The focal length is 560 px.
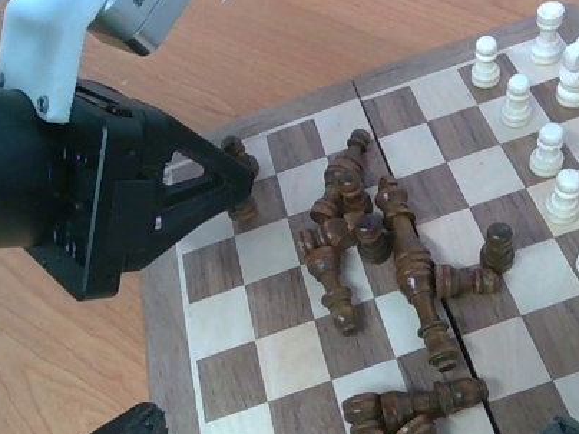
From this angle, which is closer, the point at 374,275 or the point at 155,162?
the point at 155,162

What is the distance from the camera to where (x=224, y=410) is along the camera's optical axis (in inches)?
9.87

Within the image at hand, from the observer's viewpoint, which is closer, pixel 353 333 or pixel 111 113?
pixel 111 113

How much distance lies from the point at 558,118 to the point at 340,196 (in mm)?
123

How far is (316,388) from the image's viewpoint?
243 millimetres

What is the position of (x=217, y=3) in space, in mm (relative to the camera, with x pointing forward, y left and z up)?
(465, 57, 171)

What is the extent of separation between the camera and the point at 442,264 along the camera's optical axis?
24.3 centimetres

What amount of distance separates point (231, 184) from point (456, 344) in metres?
0.127

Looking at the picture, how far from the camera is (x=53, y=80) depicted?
192 mm

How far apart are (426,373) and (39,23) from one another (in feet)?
0.636

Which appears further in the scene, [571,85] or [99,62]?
[99,62]

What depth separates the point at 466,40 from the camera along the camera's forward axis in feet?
1.088

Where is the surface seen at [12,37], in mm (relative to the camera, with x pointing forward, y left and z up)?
(208, 96, 62)

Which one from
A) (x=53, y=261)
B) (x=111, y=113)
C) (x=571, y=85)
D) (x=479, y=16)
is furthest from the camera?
(x=479, y=16)

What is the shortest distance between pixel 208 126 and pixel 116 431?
32.6cm

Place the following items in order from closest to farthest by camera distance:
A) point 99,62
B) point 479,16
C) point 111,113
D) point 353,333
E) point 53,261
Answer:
point 111,113
point 53,261
point 353,333
point 479,16
point 99,62

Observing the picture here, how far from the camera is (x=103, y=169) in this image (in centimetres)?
18.6

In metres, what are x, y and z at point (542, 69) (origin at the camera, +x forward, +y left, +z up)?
(0.304, -0.142, 0.083)

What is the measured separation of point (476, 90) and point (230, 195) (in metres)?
0.150

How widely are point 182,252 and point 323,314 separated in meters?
0.088

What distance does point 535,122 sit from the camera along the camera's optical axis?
0.939 feet

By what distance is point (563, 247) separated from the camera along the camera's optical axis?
0.800ft

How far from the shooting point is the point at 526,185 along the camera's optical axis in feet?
0.877
